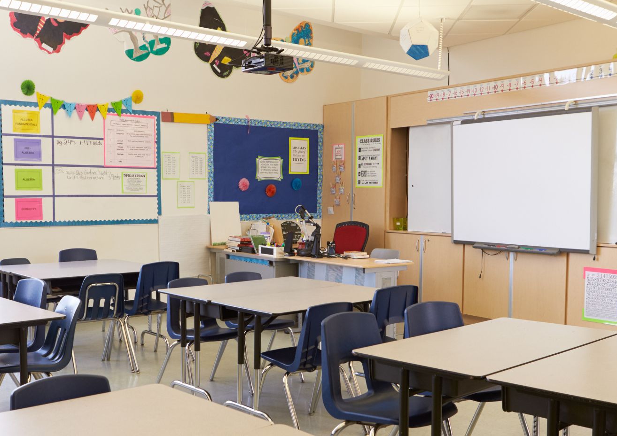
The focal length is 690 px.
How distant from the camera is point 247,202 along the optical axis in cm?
876

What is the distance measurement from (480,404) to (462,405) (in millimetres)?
1030

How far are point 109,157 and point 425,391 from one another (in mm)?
5505

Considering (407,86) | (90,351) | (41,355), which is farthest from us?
(407,86)

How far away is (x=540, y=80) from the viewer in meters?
7.01

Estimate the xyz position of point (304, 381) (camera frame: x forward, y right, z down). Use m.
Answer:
(5.22, -0.03, 1.24)

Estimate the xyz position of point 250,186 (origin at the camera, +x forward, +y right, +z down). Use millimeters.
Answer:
(8787, -736, -393)

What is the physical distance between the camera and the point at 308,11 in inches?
292

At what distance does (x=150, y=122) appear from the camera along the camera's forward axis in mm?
7797

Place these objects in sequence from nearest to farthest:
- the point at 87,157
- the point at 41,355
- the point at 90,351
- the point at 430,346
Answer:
the point at 430,346 < the point at 41,355 < the point at 90,351 < the point at 87,157

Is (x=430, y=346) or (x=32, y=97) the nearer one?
(x=430, y=346)

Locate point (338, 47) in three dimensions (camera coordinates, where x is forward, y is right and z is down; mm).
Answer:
(9557, 394, -2295)

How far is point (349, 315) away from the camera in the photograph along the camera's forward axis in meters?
3.38

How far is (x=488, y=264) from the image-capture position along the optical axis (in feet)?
24.5

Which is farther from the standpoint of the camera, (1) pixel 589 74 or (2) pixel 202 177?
(2) pixel 202 177

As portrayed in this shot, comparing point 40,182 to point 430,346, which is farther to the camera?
point 40,182

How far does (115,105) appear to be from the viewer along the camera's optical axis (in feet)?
24.7

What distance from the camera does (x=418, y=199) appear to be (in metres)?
8.25

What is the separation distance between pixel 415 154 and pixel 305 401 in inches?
170

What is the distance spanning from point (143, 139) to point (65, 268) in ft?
7.39

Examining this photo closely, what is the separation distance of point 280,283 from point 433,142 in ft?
11.7

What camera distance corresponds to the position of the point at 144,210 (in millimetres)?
7806

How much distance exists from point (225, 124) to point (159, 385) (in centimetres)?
629
